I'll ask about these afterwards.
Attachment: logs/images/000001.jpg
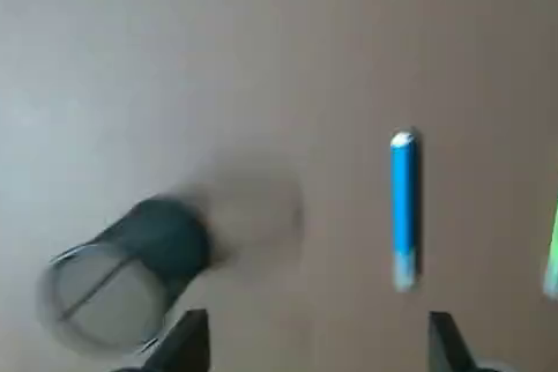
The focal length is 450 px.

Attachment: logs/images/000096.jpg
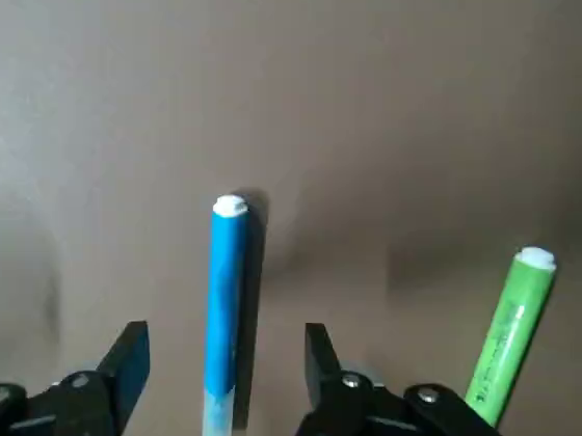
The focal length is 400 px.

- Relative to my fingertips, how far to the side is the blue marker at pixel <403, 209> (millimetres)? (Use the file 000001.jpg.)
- About 56 millimetres to the right, I think.
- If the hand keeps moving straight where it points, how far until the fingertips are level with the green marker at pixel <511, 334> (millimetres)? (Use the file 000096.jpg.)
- Roughly 26 millimetres.
